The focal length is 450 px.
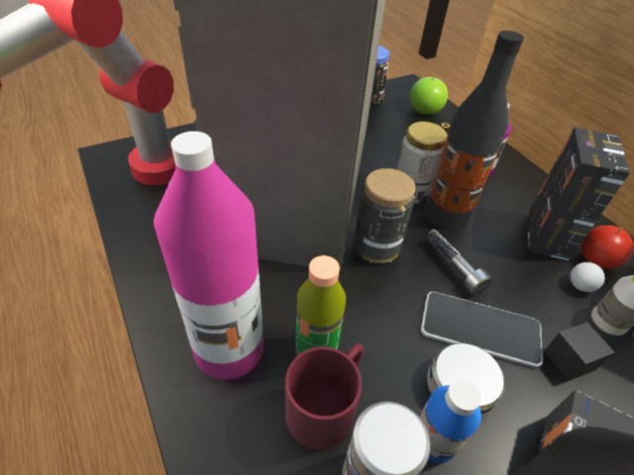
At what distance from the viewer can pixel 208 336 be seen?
0.47m

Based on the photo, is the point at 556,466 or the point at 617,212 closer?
the point at 556,466

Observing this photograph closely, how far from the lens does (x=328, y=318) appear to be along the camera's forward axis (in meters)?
0.47

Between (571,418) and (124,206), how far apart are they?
2.242ft

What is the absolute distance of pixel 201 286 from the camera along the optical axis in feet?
1.34

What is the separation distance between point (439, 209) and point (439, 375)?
0.29m

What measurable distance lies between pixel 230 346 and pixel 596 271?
51.7 centimetres

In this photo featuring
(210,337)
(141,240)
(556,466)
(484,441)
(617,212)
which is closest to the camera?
(556,466)

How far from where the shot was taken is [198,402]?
20.54 inches

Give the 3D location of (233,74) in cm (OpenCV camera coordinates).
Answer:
(-8.7, -17.0, 46.7)

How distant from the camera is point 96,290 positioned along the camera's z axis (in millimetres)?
1700

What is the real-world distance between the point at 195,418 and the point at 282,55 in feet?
1.32

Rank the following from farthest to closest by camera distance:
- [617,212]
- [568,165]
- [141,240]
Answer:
1. [617,212]
2. [141,240]
3. [568,165]

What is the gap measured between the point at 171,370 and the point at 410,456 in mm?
308

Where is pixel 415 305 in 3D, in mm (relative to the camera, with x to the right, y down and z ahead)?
(139, 95, 631)

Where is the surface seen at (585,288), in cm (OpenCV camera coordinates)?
(38.5, 7.3, 64.2)

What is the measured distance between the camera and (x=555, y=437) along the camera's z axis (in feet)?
1.54

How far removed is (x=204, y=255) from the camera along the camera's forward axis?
37.7cm

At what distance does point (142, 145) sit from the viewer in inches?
29.14

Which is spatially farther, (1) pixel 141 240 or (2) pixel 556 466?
(1) pixel 141 240

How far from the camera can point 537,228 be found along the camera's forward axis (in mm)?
699

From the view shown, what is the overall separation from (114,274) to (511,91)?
1013 mm

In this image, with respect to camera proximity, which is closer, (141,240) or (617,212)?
(141,240)
